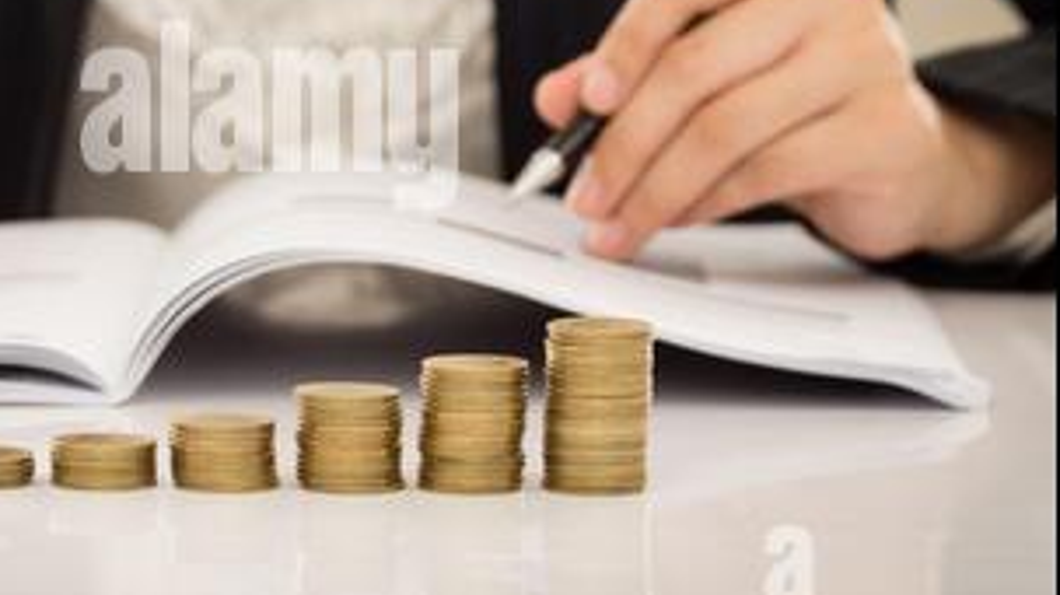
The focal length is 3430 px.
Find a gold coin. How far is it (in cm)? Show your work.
Position in the image: (599, 330)
Edge pixels: (547, 330), (652, 330)
Apparent size = 652 − 547 = 105 px
True size ≈ 2.1 cm
Depth = focal length × true size ÷ apparent size = 3430 × 2.1 ÷ 105 = 68.6 cm
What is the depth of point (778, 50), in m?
0.933
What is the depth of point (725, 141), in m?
0.932
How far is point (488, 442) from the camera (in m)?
0.690
